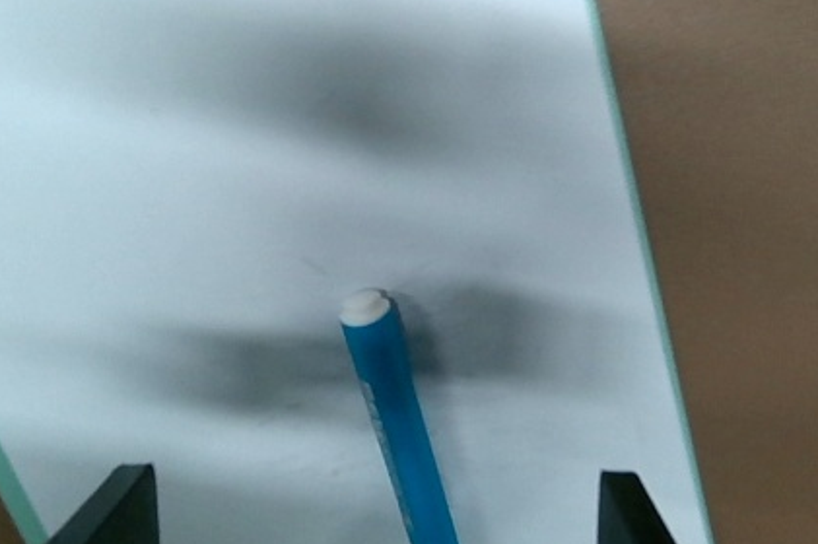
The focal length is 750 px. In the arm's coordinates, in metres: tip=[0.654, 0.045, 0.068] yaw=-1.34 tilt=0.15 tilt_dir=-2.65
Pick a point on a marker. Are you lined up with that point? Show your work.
Marker: pixel (401, 467)
Where the gripper would land: (387, 368)
Offset right in the image ~ 0.003 m
Offset up in the image ~ -0.034 m
Image right, in the arm's axes = (cos(yaw), sin(yaw)) = (cos(-1.34), sin(-1.34)) = (0.229, -0.973)
Image up, in the arm's axes = (-sin(yaw), cos(yaw)) = (0.973, 0.229)
Move = offset right * image right + offset up * image up = 0.003 * (0.229, -0.973) + (-0.034) * (0.973, 0.229) = (-0.032, -0.011) m
New position = tip + move = (0.654, 0.045) + (-0.032, -0.011) = (0.622, 0.034) m
Distance to move = sqrt((-0.032)**2 + (-0.011)**2) = 0.034 m
Lined up (within 0.02 m)? 0.034 >= 0.02, so no
